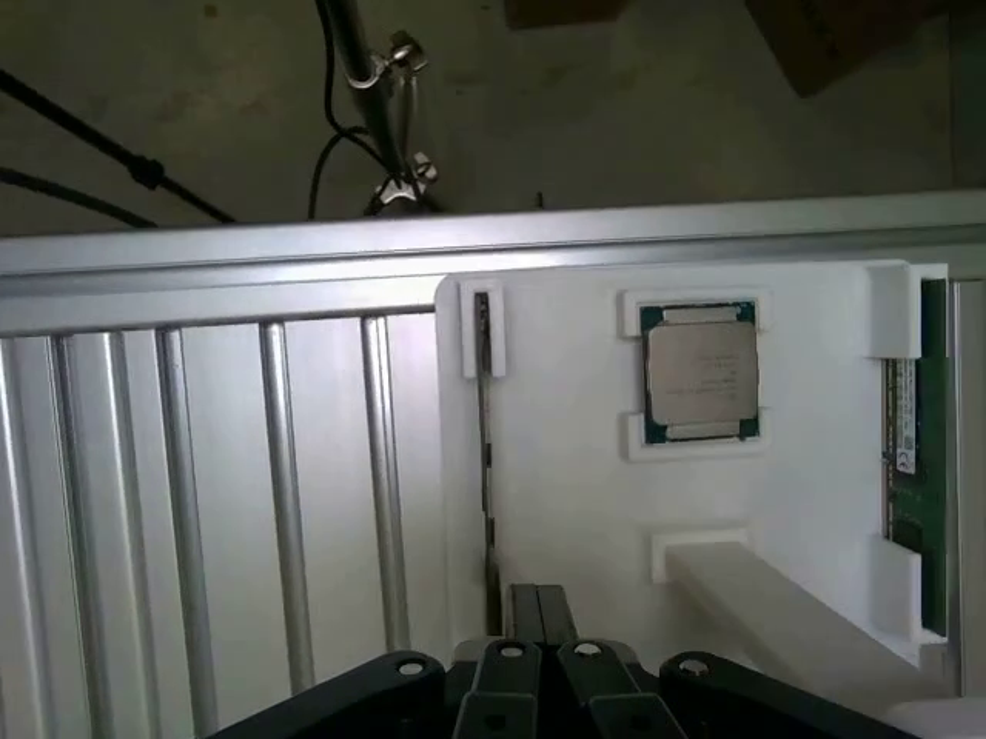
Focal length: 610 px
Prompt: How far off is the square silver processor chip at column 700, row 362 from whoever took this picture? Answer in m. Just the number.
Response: 0.228

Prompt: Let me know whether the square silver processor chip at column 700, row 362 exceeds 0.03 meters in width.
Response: yes

